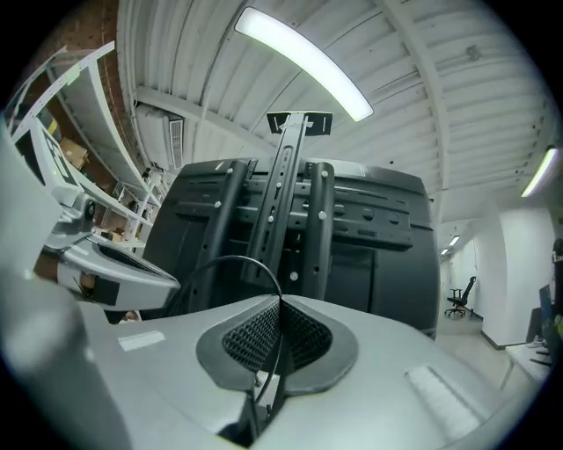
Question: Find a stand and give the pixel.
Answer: 282,211

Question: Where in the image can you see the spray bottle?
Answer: No spray bottle in view, so I can't say.

